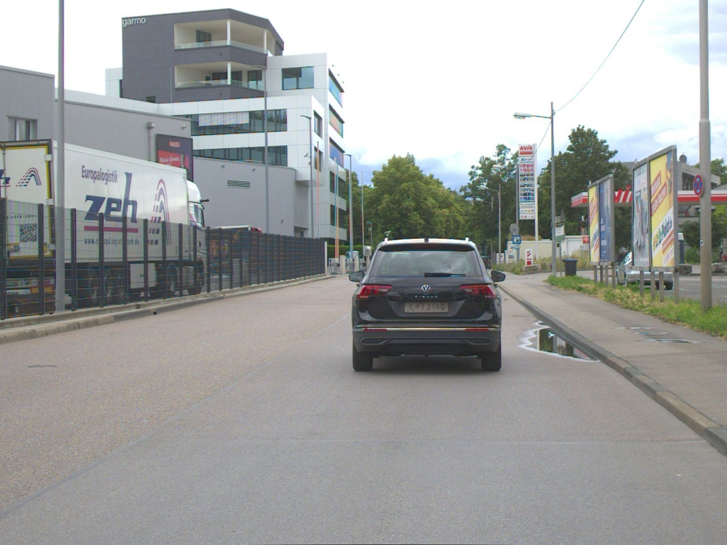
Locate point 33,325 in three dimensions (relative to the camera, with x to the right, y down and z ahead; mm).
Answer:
(-5820, 926, 27527)

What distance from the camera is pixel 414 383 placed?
17296 millimetres

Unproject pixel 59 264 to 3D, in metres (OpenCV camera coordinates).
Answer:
(-5.77, -0.16, 29.54)

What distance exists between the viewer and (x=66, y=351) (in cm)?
2297

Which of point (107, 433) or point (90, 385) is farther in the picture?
point (90, 385)

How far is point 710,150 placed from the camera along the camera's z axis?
28974mm

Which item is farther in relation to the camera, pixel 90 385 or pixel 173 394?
pixel 90 385

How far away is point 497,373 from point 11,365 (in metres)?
6.15

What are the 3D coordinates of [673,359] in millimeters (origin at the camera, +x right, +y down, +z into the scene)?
(3874, 1075, 19450)

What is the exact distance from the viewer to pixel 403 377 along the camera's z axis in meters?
18.0

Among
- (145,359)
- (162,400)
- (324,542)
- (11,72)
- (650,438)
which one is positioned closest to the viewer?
(324,542)

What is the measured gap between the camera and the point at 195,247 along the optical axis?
44.4 meters

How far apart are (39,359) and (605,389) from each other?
8.30 m

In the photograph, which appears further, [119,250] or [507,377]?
[119,250]

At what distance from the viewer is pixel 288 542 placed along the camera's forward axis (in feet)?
26.4

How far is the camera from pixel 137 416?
14.0 meters

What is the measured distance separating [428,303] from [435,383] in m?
0.95

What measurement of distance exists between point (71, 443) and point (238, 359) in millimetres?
9148

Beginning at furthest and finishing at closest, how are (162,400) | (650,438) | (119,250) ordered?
(119,250), (162,400), (650,438)

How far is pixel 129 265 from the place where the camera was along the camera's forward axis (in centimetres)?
3578

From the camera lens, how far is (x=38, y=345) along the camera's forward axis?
24.6m

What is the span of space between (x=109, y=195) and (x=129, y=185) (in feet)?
6.08

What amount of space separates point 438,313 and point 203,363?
3928mm
